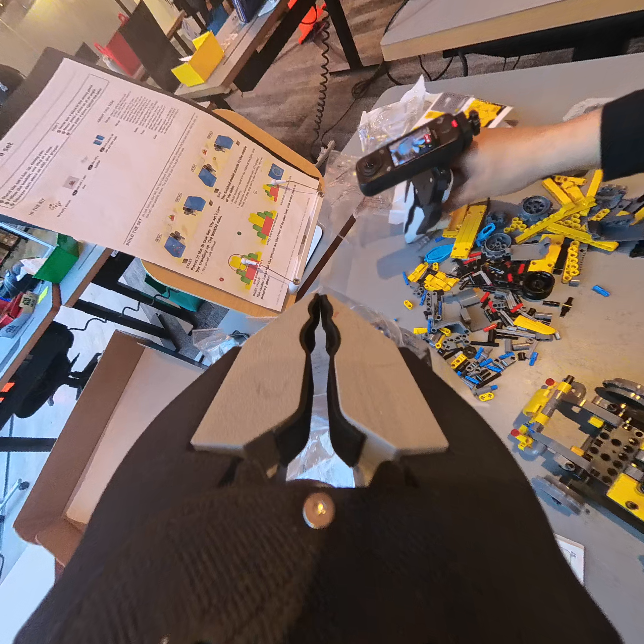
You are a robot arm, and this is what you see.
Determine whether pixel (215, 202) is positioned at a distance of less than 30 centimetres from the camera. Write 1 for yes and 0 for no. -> 0
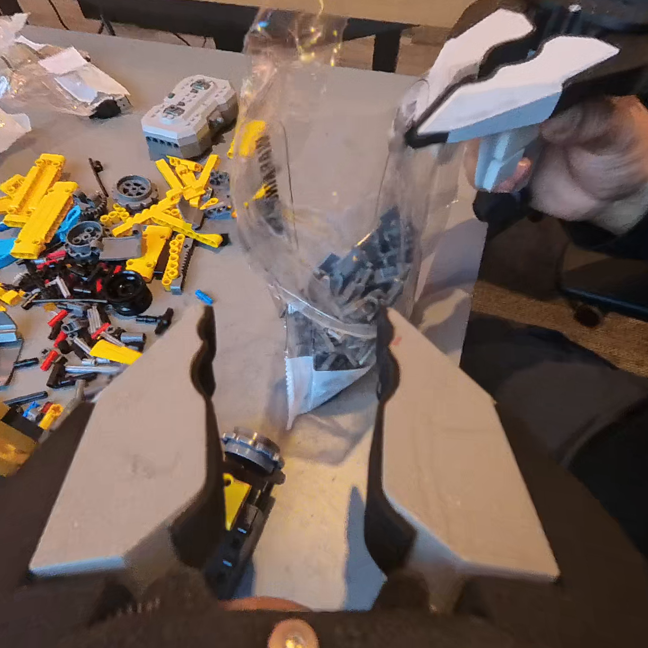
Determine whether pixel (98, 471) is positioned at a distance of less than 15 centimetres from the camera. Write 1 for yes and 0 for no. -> 1
